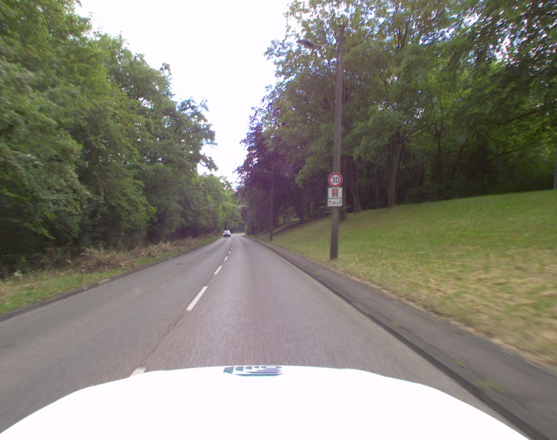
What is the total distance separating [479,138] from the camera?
31.1 metres

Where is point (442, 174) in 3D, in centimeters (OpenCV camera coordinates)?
(1980, -541, 4621)

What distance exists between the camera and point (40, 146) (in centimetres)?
1020

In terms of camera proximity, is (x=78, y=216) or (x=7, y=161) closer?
(x=7, y=161)

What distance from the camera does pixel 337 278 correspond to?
10.6m

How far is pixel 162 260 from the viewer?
18610mm

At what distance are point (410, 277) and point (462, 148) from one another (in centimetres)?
3107

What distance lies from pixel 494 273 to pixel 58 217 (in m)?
14.1

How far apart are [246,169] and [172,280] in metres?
47.4

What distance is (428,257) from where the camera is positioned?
444 inches

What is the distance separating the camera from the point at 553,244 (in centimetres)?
873

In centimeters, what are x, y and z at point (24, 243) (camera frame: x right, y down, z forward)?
(-968, 89, 1276)

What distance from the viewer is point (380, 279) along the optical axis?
9630 millimetres

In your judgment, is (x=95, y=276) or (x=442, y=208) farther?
(x=442, y=208)

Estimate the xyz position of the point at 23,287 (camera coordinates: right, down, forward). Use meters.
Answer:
(-6.96, 1.80, 9.13)

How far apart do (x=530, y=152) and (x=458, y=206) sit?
16.3 meters

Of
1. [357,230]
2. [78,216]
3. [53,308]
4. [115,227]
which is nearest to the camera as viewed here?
[53,308]

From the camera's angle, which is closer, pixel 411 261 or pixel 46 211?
pixel 411 261

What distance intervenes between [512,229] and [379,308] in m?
7.38

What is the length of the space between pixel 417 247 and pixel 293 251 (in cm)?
1229

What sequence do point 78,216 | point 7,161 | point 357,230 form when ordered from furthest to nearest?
point 357,230
point 78,216
point 7,161

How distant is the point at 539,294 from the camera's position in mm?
5975

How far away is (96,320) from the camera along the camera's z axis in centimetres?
596
